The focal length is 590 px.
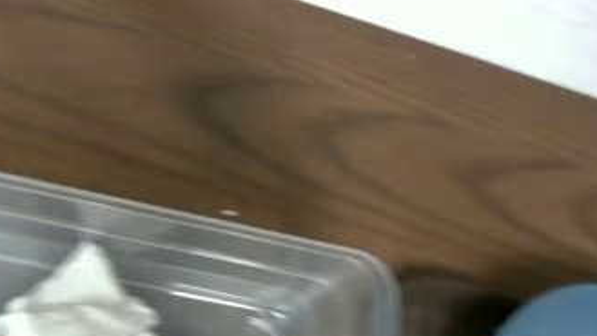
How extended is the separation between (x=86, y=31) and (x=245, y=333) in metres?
0.21

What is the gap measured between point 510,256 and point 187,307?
0.22m

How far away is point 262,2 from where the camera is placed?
419mm

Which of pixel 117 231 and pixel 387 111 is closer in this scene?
pixel 117 231

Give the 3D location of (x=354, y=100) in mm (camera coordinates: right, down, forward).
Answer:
(37, -45, 410)

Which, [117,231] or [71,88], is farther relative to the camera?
[71,88]

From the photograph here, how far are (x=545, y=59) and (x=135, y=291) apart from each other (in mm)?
334

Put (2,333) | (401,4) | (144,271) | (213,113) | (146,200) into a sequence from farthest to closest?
(401,4)
(213,113)
(146,200)
(144,271)
(2,333)

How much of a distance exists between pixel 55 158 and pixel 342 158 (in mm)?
175

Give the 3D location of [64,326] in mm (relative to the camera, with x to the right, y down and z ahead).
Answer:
(-101, 68, 245)

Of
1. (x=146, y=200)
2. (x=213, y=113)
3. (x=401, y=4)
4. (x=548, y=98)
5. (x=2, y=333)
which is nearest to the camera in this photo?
(x=2, y=333)

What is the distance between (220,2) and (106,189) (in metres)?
0.16

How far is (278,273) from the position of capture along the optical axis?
27.4 cm

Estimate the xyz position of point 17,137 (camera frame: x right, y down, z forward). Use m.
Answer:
(-0.158, -0.017, 0.327)

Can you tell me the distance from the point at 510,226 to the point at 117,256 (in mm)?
263

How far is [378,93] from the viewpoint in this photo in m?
0.42

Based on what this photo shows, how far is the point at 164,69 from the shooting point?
1.229 ft

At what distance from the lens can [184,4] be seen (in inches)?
15.72

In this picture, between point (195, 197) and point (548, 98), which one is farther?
point (548, 98)

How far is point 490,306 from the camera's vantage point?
37.5 centimetres

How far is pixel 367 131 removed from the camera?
40.2cm

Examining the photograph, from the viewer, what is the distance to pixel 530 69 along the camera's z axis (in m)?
0.46

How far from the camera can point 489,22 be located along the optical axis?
0.42m
